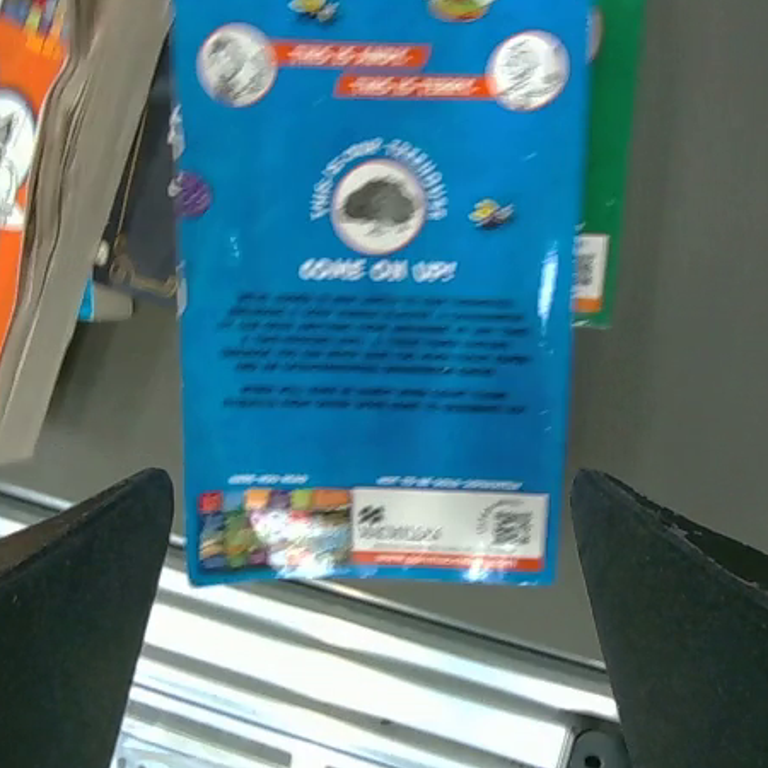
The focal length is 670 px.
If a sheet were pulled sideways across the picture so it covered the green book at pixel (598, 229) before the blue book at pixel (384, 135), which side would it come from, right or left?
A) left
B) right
B
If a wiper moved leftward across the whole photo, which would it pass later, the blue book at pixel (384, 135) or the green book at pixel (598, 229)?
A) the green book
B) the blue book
B
